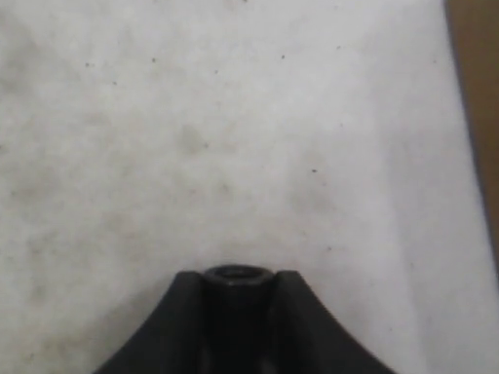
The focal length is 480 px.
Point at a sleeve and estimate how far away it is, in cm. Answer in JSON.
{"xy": [238, 347], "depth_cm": 10.5}
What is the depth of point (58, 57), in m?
0.111
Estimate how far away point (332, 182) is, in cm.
12.8
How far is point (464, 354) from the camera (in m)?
0.139
